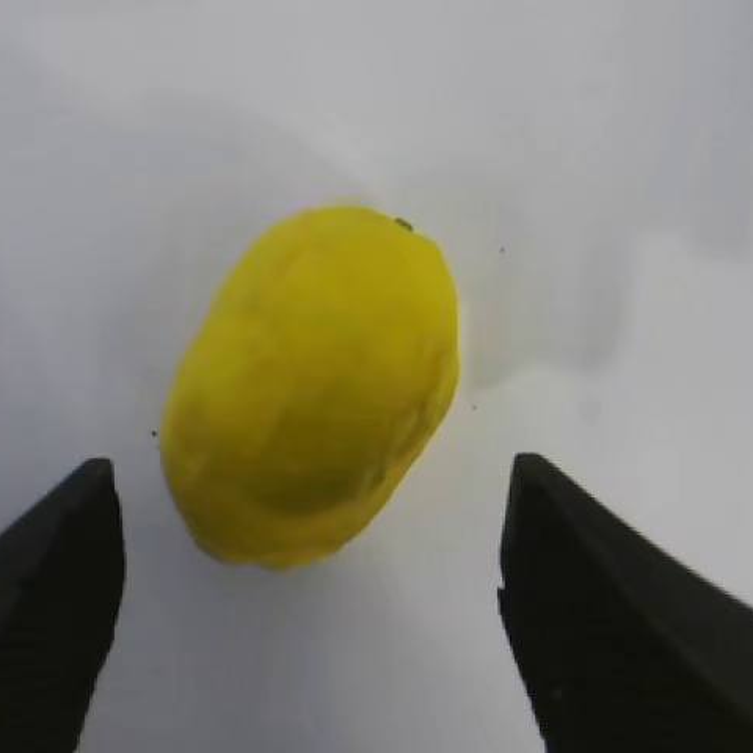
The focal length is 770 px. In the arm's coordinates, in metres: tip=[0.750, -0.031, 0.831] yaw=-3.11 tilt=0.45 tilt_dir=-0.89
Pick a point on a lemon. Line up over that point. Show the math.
Lemon: pixel (312, 385)
Where the gripper would land: (315, 499)
Offset right in the image ≈ 0.001 m
Offset up in the image ≈ 0.019 m
Image right, in the arm's axes = (cos(yaw), sin(yaw)) = (cos(-3.11), sin(-3.11)) = (-1.000, -0.032)
Image up, in the arm's axes = (-sin(yaw), cos(yaw)) = (0.032, -1.000)
Move = offset right * image right + offset up * image up = 0.001 * (-1.000, -0.032) + 0.019 * (0.032, -1.000) = (0.000, -0.019) m
New position = tip + move = (0.750, -0.031) + (0.000, -0.019) = (0.750, -0.050) m
Distance to move = sqrt(0.000^2 + (-0.019)^2) = 0.019 m
Lined up to begin with (within 0.02 m)? 0.019 < 0.02, so yes
